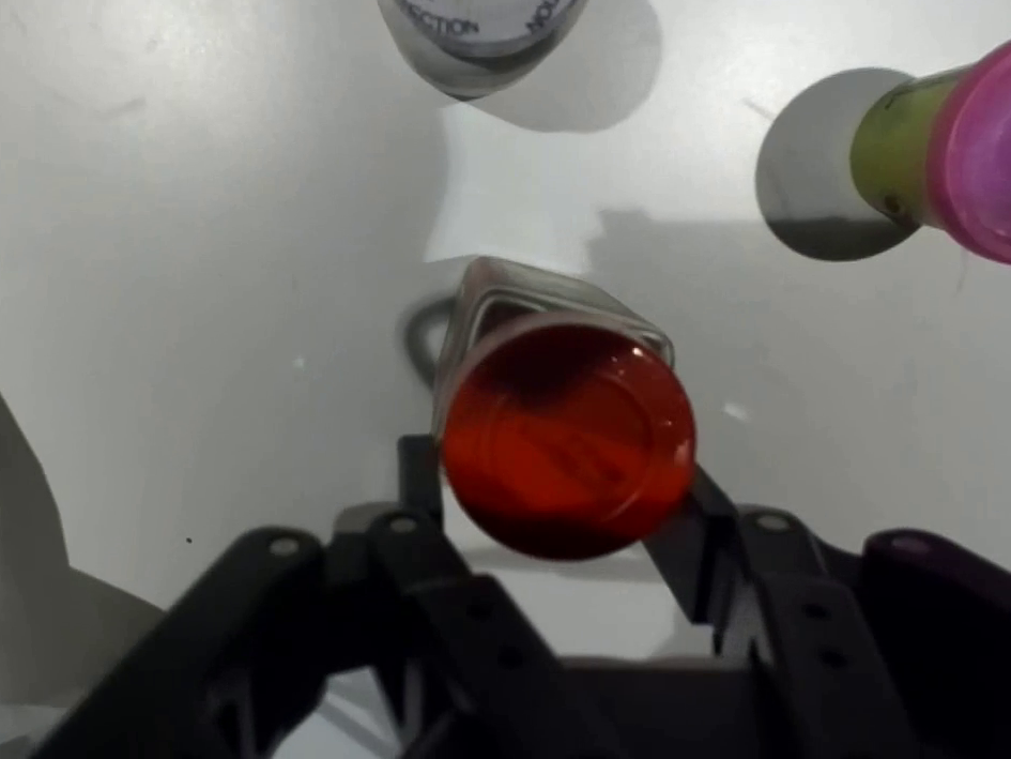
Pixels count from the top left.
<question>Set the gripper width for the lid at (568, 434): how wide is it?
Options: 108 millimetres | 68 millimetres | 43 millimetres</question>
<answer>43 millimetres</answer>
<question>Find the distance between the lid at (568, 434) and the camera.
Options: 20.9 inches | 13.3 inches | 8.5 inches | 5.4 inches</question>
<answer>5.4 inches</answer>
